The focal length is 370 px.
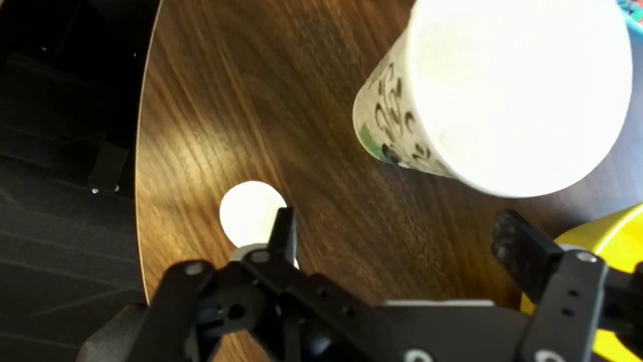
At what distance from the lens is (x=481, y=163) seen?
126 millimetres

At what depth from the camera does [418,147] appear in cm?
14.0

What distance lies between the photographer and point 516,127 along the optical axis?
13.0cm

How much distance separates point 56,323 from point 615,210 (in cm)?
147.8

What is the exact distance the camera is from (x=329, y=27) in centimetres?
23.0

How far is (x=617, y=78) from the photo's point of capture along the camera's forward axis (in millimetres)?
133

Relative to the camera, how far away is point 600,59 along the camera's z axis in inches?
5.19

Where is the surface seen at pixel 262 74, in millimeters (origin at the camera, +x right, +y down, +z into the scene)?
(-37, -65, 222)

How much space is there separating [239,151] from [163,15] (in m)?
0.09

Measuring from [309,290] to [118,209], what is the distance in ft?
4.20

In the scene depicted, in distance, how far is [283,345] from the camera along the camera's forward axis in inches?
3.95

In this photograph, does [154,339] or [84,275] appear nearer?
[154,339]

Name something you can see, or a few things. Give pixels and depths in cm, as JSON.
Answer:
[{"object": "cup", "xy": [390, 118], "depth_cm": 15.4}]

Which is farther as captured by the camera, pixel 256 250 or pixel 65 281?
pixel 65 281

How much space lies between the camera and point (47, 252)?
3.812 feet

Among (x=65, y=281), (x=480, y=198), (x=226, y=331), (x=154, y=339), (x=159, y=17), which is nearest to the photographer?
(x=154, y=339)

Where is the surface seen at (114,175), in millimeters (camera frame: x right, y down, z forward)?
(-636, -20, 1119)

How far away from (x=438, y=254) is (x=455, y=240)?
1.6 centimetres
